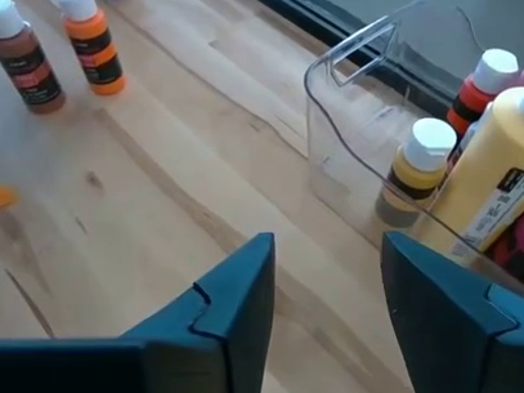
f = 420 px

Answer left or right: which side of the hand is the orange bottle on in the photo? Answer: left
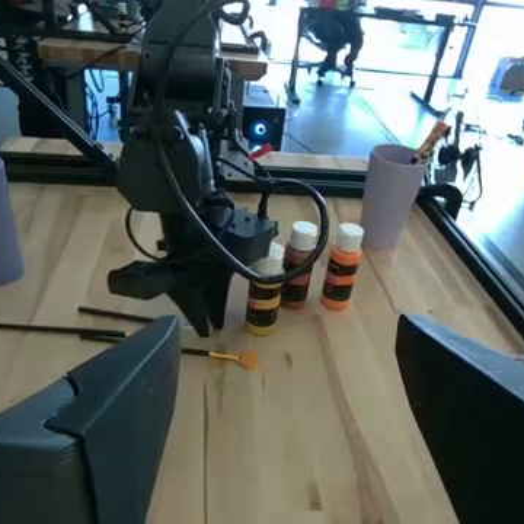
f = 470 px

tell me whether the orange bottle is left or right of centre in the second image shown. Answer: right
